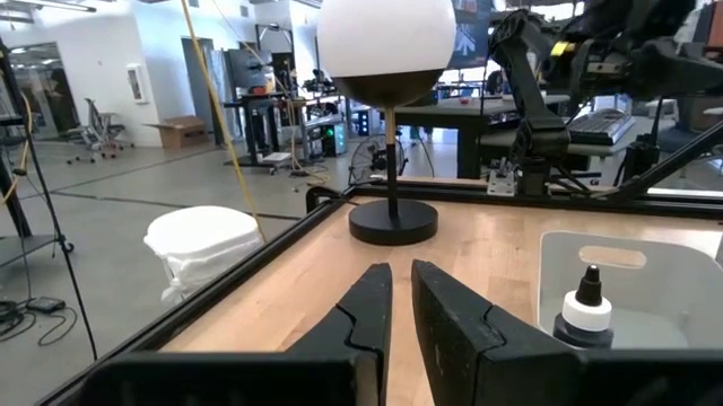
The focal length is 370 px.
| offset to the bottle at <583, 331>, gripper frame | right by 131 mm, down by 100 mm, forward by 96 mm |
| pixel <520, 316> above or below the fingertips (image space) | below |
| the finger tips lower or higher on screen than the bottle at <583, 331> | higher |
